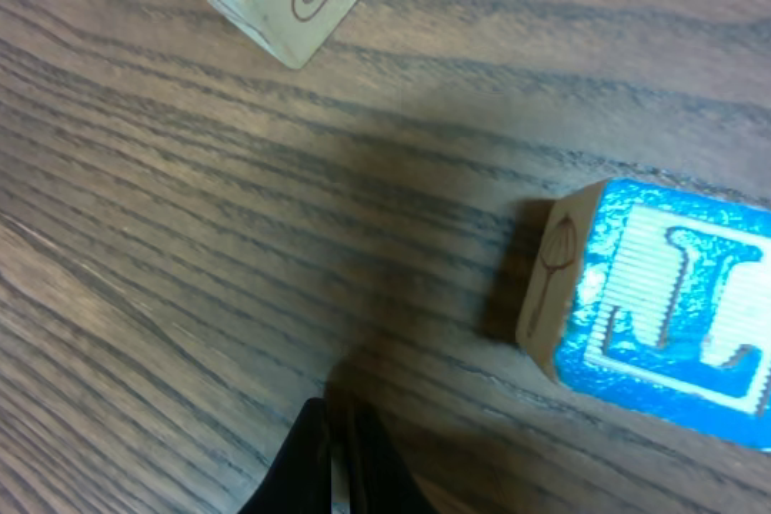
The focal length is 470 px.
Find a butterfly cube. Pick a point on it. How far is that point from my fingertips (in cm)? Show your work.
Where the fingertips would meet: pixel (350, 425), depth ~ 9.5 cm
Butterfly cube: pixel (664, 326), depth ~ 6.1 cm
Ahead = object depth - fingertip depth = 6.1 - 9.5 = -3.4 cm
Right of the fingertips ~ 4.1 cm
Down from the fingertips ~ -2.5 cm
Total distance = sqrt(ahead**2 + right**2 + down**2) = sqrt((-3.4)**2 + 4.1**2 + (-2.5)**2) = 5.9 cm
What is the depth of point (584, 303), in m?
0.06
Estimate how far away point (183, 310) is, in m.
0.11
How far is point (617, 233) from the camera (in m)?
0.06
